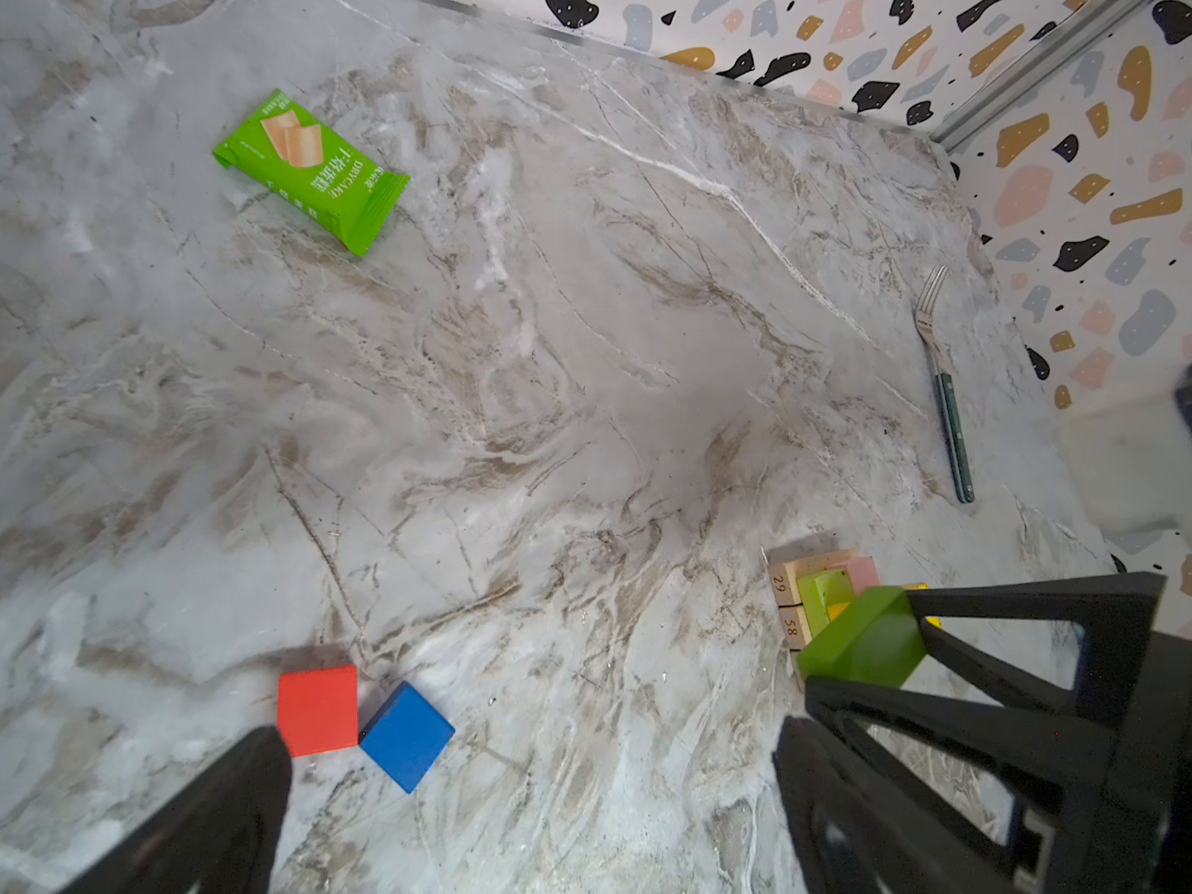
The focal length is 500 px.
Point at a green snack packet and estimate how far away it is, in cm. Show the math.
Pixel: (284, 147)
Edges: (290, 201), (335, 133)
Apparent span = √((335 − 290)² + (201 − 133)²) = 82 px
True span ≈ 4.5 cm
Distance from the camera = focal length × true span / apparent span = 500 × 4.5 / 82 = 27.4 cm
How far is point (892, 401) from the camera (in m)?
0.444
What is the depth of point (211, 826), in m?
0.073
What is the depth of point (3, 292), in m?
0.211
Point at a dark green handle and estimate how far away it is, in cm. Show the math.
Pixel: (944, 380)
Edges: (941, 373), (967, 503)
Apparent span = √((967 − 941)² + (503 − 373)²) = 133 px
True span ≈ 11.5 cm
Distance from the camera = focal length × true span / apparent span = 500 × 11.5 / 133 = 43.2 cm
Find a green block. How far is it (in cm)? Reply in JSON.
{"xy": [869, 647], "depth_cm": 19.3}
